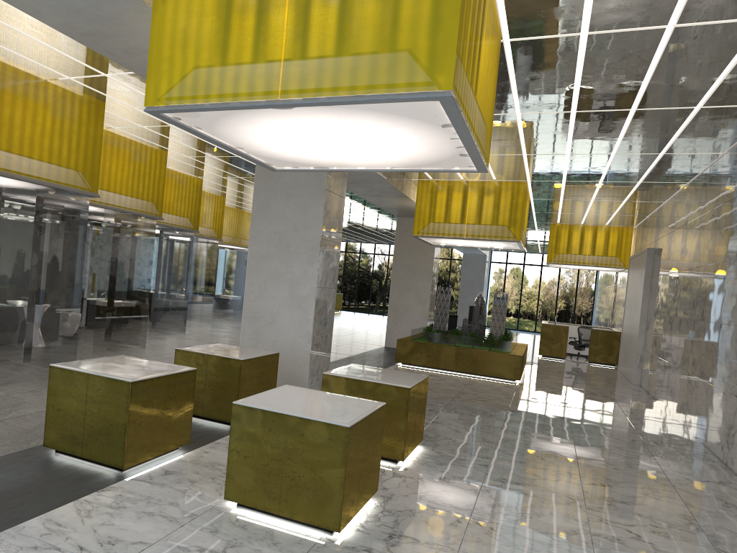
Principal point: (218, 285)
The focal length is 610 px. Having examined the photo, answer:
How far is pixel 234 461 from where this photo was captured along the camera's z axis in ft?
21.4

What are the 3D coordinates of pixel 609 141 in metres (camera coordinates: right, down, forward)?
(8.02, -2.96, 12.62)

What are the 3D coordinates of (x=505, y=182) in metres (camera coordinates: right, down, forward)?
(8.42, -3.03, 18.04)

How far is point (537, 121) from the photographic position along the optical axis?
11652 mm

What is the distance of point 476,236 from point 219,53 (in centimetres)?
1458

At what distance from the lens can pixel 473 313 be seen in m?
22.0

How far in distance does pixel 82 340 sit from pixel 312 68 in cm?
1464

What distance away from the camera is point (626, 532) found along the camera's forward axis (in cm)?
697

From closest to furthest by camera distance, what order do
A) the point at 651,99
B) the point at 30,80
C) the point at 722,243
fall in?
the point at 651,99 < the point at 30,80 < the point at 722,243

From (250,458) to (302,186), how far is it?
293 inches

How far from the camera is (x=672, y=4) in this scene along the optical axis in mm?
6744

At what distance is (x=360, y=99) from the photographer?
5.36 m

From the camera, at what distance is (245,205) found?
31.2 metres

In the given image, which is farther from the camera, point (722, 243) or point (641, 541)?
point (722, 243)

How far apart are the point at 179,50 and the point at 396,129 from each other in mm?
2372

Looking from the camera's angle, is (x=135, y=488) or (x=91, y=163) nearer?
(x=135, y=488)

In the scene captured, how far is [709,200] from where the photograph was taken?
1360cm

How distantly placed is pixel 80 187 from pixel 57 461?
675cm

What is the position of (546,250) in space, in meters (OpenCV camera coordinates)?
(22.30, -2.43, 41.83)

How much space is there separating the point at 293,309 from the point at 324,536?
693cm

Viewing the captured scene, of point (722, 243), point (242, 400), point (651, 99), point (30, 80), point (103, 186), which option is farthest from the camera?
point (103, 186)

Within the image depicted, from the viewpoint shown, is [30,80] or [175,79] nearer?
[175,79]

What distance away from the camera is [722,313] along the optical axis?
11.7 metres
